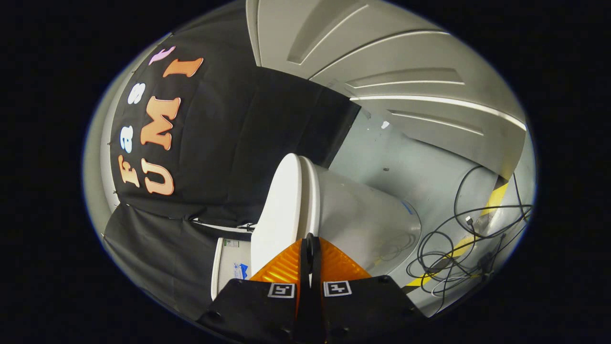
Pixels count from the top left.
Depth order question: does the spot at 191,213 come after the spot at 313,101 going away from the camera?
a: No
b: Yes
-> b
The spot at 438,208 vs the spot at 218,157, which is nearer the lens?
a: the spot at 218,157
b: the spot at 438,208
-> b
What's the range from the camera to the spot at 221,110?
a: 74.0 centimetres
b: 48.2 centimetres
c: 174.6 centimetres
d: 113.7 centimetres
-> a
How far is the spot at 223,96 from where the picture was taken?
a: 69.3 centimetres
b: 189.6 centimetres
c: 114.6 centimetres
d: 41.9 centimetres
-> a
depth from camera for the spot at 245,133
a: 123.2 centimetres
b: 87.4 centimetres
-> b
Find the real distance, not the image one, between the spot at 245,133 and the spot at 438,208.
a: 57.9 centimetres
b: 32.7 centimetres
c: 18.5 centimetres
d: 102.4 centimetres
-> d
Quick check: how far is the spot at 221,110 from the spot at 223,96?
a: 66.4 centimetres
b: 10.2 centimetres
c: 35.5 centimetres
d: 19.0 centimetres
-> b
